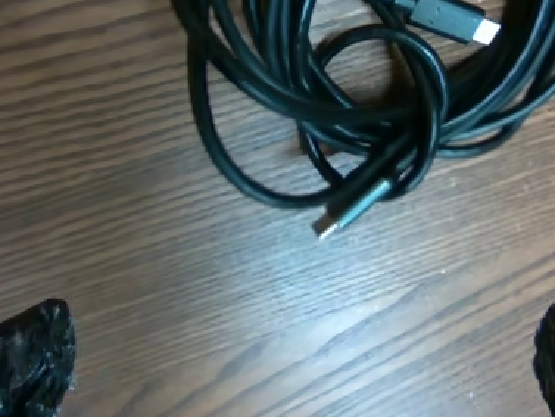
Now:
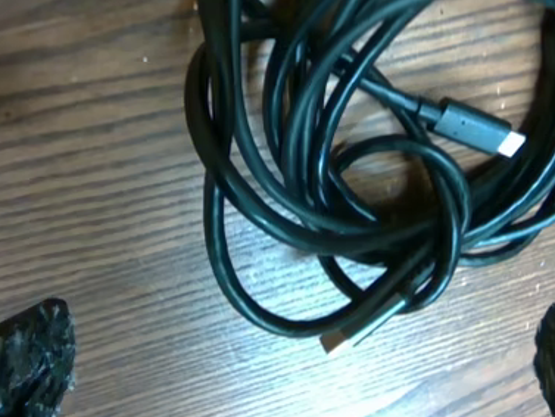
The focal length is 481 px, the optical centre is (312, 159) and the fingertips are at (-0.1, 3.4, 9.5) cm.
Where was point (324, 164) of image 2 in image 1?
[303, 48]
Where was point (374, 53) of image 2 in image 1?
out of view
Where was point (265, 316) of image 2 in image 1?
[255, 187]
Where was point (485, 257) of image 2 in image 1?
[468, 148]
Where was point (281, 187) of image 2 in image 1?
[263, 69]
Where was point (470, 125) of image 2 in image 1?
[444, 13]
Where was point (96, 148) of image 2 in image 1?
[92, 49]
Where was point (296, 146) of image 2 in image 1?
[275, 28]
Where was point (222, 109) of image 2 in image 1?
out of view
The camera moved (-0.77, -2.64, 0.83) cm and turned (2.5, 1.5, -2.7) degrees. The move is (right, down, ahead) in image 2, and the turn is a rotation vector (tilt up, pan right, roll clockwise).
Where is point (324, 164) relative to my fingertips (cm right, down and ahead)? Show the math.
In image 1: (303, 48)
Lens distortion: small
With the camera's turn undone = (303, 48) rotated by (-2.5, -1.5, 2.7) degrees = (295, 69)
Shift in y = 69 - 164 = -95 px
Pixels from centre = 69 - 159 = -90 px
Depth = (focal length · move down - pixels from centre · move ahead) / shift = (481 · (-2.64) - (-90) · 0.83) / (-95) = (-1269.84 - (-74.7)) / (-95) = -1195.14 / (-95) = 12.6 cm
Right of the camera = (x - centre x) · depth / focal length = (324 - 312) · 12.6 / 481 = 0.3 cm
Down from the camera = (y - centre y) · depth / focal length = (164 - 159) · 12.6 / 481 = 0.1 cm
Offset = (right, down, depth) - fingertips = (0.3, 0.1, 12.6) - (-0.1, 3.4, 9.5) = (0.4, -3.3, 3.1) cm
Between the fingers? no
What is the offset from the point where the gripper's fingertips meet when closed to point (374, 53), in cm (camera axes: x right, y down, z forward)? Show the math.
In image 1: out of view, so can't triangulate
Depth by eye ≈ 11.9 cm
Right of the camera = (x - centre x) · depth / focal length = (374 - 312) · 11.9 / 481 = 1.5 cm
Down from the camera = (y - centre y) · depth / focal length = (53 - 159) · 11.9 / 481 = -2.6 cm
Offset = (right, down, depth) - fingertips = (1.5, -2.6, 11.9) - (-0.1, 3.4, 9.5) = (1.6, -6.0, 2.4) cm
Between the fingers? no
